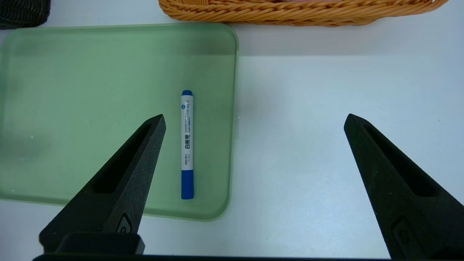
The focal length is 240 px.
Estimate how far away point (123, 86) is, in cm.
34.8
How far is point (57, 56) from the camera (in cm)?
36.9
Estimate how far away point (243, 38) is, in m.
0.33
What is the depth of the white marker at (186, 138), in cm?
31.7
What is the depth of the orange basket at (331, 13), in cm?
23.8
